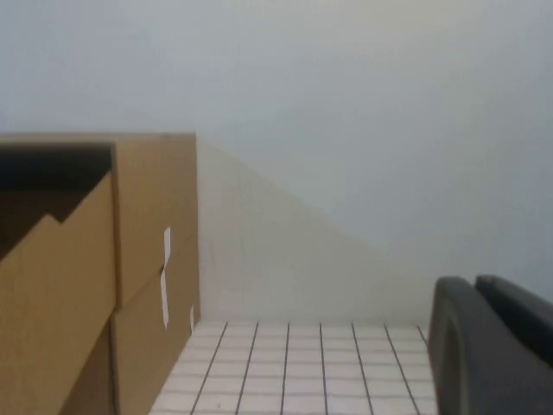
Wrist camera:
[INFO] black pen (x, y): not in the image
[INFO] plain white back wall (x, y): column 346, row 104
